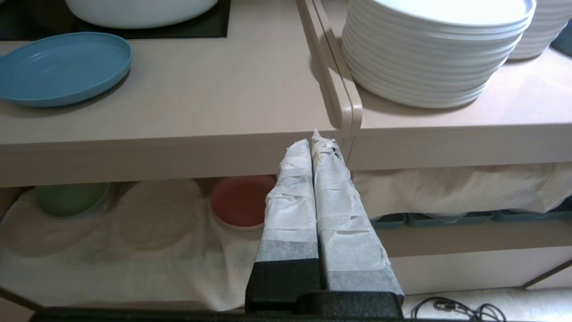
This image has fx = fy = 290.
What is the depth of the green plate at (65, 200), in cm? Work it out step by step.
True size ~ 17.3 cm
Opposite edges: (37, 202), (103, 198)
Size in pixels = sqrt((103 - 37)**2 + (202 - 198)**2) = 66 px
Depth = focal length * true size / size in pixels = 290 * 17.3 / 66 = 76.0 cm
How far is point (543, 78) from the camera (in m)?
0.468
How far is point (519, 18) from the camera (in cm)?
33.3
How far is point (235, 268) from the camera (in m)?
0.718
